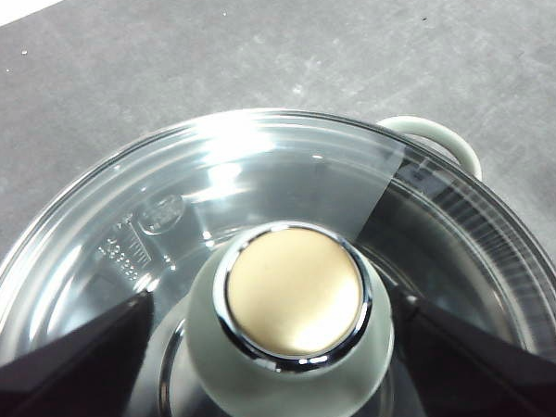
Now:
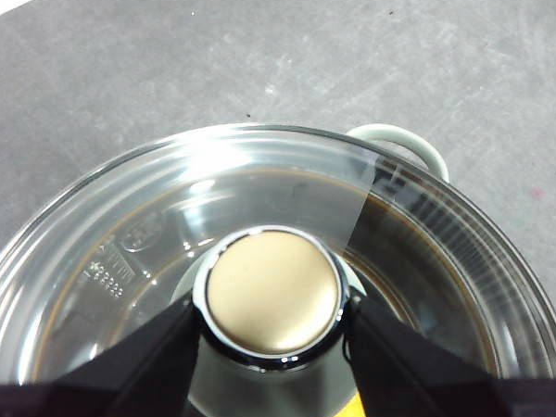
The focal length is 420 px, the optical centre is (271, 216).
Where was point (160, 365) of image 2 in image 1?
on the gripper
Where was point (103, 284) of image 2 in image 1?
[118, 264]
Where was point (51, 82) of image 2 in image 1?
[83, 74]
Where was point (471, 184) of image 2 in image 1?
[502, 193]
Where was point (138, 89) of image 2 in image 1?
[167, 84]
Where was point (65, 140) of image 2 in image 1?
[92, 130]
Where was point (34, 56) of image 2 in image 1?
[69, 50]
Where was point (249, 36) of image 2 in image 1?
[279, 37]
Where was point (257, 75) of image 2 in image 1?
[285, 75]
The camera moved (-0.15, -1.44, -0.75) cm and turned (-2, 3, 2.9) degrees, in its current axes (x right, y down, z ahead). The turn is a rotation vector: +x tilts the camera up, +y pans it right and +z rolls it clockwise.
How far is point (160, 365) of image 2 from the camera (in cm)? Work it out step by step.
Same point in image 1: it moves with the camera, so can't triangulate
Depth by eye ≈ 9.2 cm
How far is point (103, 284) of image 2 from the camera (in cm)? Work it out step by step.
Same point in image 1: (118, 264)
Lens distortion: small
With the camera's turn undone = (118, 264) rotated by (2, -3, -2.9) degrees = (96, 258)
Shift in y = 258 − 284 = -26 px
Pixels from centre = 258 − 216 = 42 px
Depth = (focal length × move down − pixels from centre × move ahead) ÷ shift = (420 × (-1.44) − 42 × (-0.75)) ÷ (-26) = (-604.8 − (-31.5)) ÷ (-26) = -573.3 ÷ (-26) = 22.0 cm
